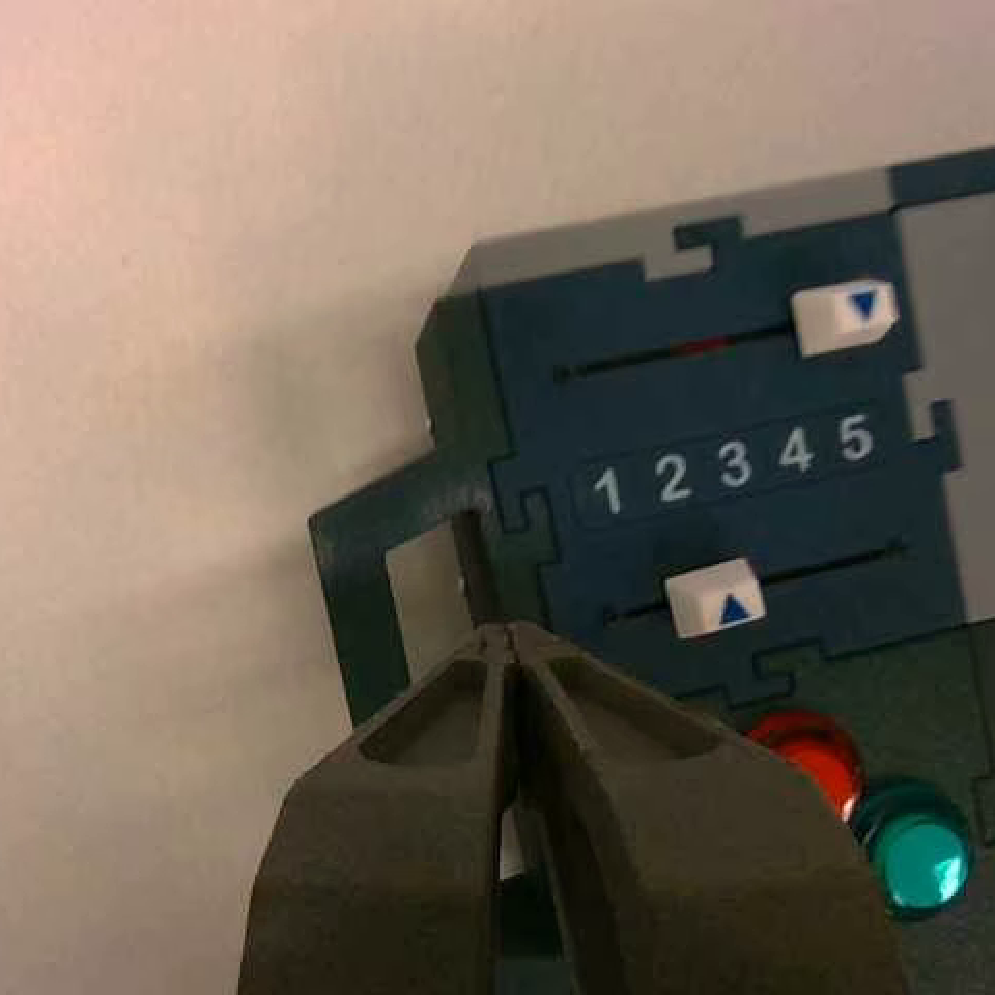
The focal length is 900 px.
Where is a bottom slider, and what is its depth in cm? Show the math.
Position in the image: (714, 598)
Endpoints: (671, 610), (761, 586)
Size in pixels = sqrt((761 - 671)**2 + (610 - 586)**2) = 93 px
True size ~ 2.0 cm
Distance from the camera = focal length * true size / size in pixels = 900 * 2.0 / 93 = 19.4 cm
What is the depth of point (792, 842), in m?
0.07
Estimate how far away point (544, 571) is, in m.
0.20
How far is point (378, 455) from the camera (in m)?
0.28
